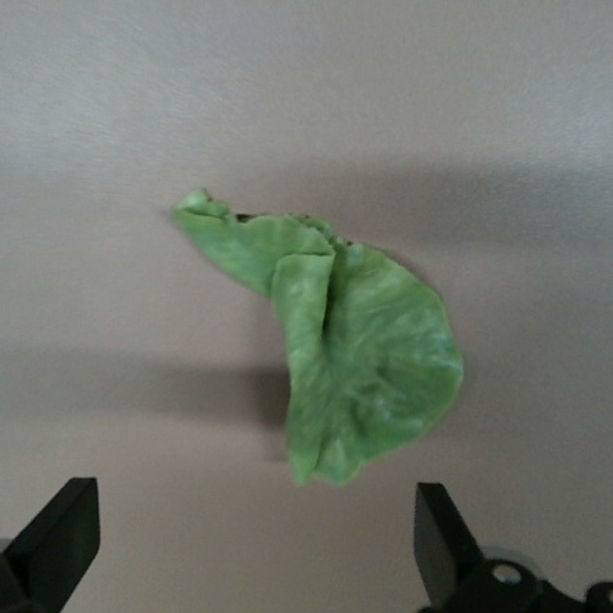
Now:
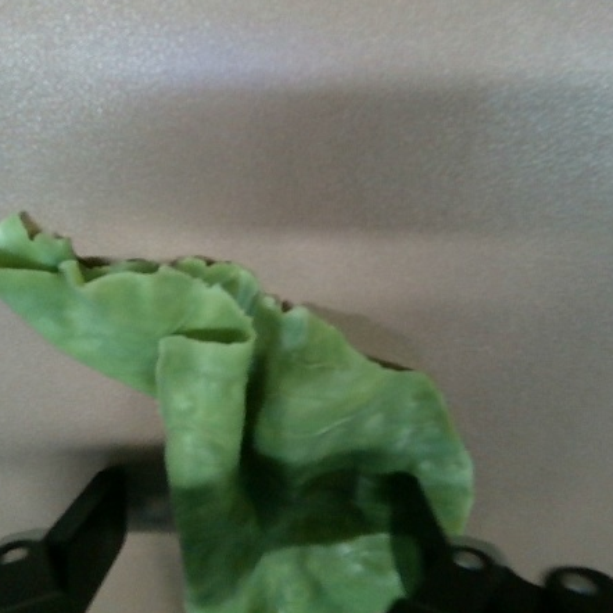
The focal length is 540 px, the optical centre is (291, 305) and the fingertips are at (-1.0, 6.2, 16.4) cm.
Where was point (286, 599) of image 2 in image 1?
[342, 434]
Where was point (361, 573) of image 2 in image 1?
[389, 419]
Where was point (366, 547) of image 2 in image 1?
[393, 401]
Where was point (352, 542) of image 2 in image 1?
[385, 398]
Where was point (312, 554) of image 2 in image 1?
[361, 403]
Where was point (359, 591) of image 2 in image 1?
[387, 432]
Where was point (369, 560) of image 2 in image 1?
[395, 411]
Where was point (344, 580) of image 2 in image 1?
[379, 423]
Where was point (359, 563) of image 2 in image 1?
[389, 412]
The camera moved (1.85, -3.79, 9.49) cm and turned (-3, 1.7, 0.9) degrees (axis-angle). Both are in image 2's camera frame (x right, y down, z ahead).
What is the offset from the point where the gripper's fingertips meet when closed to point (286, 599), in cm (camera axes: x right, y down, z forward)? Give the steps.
Same point in image 1: (342, 434)
Lens distortion: small
Without the rotation = (342, 434) rotated by (3, -1.7, -0.9) degrees = (327, 404)
Parallax in y = 404 - 599 = -195 px
Pixels from centre = 404 - 305 = 99 px
Depth = (focal length · move down - pixels from centre · move ahead) / parallax = (540 · (-3.79) - 99 · 9.49) / (-195) = (-2046.6 - 939.51) / (-195) = -2986.11 / (-195) = 15.3 cm
Right of the camera = (x - centre x) · depth / focal length = (286 - 291) · 15.3 / 540 = -0.1 cm
Down from the camera = (y - centre y) · depth / focal length = (599 - 305) · 15.3 / 540 = 8.3 cm
From the fingertips = (right, down, depth) - fingertips = (-0.1, 8.3, 15.3) - (-1.0, 6.2, 16.4) = (0.9, 2.1, -1.1) cm
Would the fingertips close on that exact spot? no
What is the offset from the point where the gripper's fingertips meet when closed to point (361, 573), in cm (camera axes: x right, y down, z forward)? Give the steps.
Same point in image 1: (389, 419)
Lens distortion: small
Without the rotation = (389, 419) rotated by (3, -1.7, -0.9) degrees = (373, 388)
Parallax in y = 388 - 573 = -185 px
Pixels from centre = 388 - 305 = 83 px
Depth = (focal length · move down - pixels from centre · move ahead) / parallax = (540 · (-3.79) - 83 · 9.49) / (-185) = (-2046.6 - 787.67) / (-185) = -2834.27 / (-185) = 15.3 cm
Right of the camera = (x - centre x) · depth / focal length = (361 - 291) · 15.3 / 540 = 2.0 cm
Down from the camera = (y - centre y) · depth / focal length = (573 - 305) · 15.3 / 540 = 7.6 cm
From the fingertips = (right, down, depth) - fingertips = (2.0, 7.6, 15.3) - (-1.0, 6.2, 16.4) = (3.0, 1.4, -1.1) cm
Would the fingertips close on that exact spot? maybe
